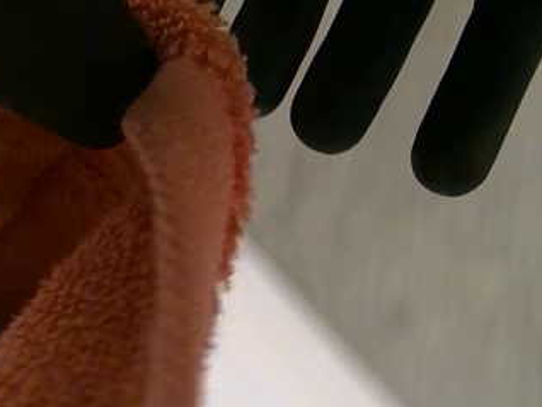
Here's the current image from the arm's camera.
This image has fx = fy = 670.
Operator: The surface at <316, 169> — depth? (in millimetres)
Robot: 729 millimetres.
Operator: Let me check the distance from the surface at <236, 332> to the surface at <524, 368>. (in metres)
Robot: Around 0.270 metres.
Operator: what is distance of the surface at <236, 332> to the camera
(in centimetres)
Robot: 61.9 centimetres or so.
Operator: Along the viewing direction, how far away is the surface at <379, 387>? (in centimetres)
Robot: Roughly 70.4 centimetres from the viewpoint.
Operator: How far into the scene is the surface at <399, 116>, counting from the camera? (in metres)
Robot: That's 0.685 metres.
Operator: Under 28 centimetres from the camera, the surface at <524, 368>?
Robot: no
